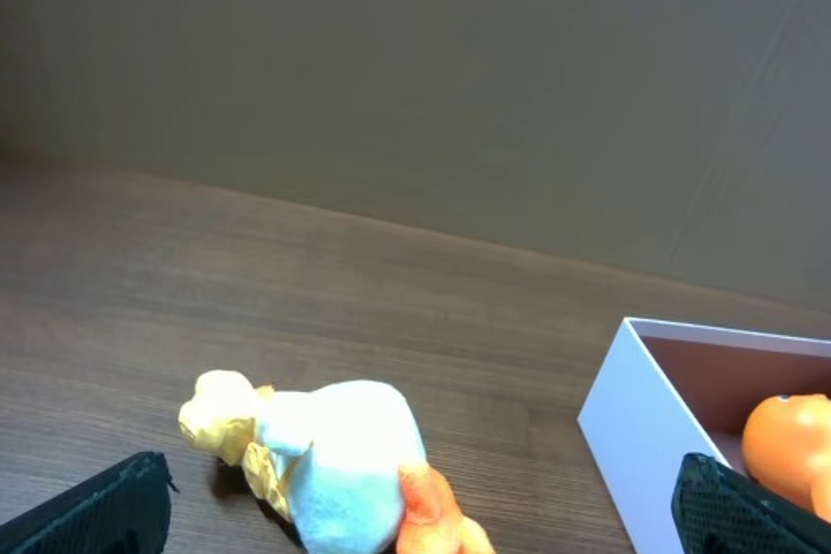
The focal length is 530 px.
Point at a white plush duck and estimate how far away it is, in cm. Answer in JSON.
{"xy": [336, 480], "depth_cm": 23.5}
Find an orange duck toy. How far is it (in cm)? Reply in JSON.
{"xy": [813, 455], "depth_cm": 31.8}
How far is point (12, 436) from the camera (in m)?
0.286
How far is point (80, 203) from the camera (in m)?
0.531
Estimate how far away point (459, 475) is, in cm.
32.2
